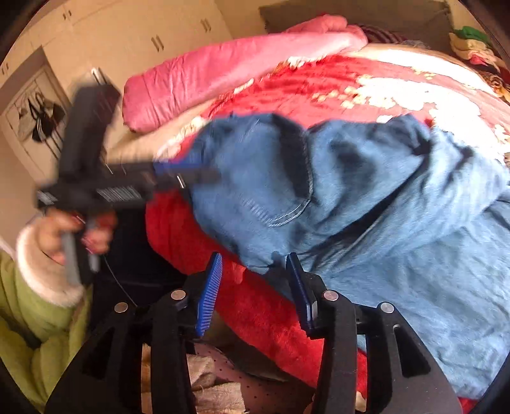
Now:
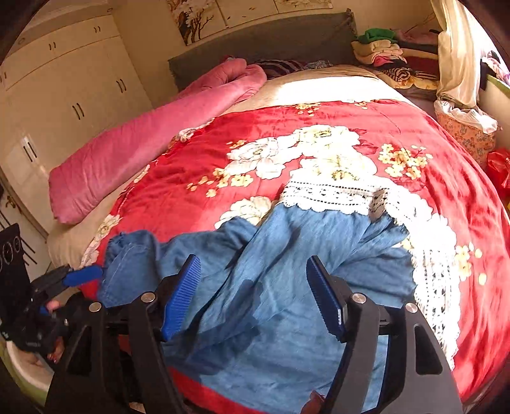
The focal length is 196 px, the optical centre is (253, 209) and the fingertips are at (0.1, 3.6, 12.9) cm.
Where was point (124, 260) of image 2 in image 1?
[250, 135]
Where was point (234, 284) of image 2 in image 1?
[434, 165]
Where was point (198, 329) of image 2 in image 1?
[378, 220]
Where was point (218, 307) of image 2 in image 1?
[416, 190]
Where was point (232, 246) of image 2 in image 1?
[408, 142]
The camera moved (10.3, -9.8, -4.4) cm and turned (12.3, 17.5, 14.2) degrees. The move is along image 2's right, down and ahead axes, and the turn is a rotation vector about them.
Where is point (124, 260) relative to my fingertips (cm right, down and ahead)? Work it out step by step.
Match in image 1: (250, 135)
Lens distortion: too large to triangulate
Depth by eye ≈ 23.8 cm
Right of the camera ≈ -19.2 cm
Down from the camera ≈ 7.7 cm
Offset = (right, down, depth) - fingertips = (-19.2, 7.7, 23.8) - (0.1, 3.6, 12.9) = (-19.3, 4.1, 10.9) cm
Would the fingertips close on that exact spot? no
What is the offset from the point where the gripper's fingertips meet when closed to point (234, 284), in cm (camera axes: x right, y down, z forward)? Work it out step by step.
Match in image 1: (434, 165)
Lens distortion: too large to triangulate
Depth by eye ≈ 17.9 cm
Right of the camera ≈ -1.9 cm
Down from the camera ≈ 7.3 cm
Offset = (right, down, depth) - fingertips = (-1.9, 7.3, 17.9) - (0.1, 3.6, 12.9) = (-2.0, 3.7, 5.0) cm
Would the fingertips close on that exact spot? no
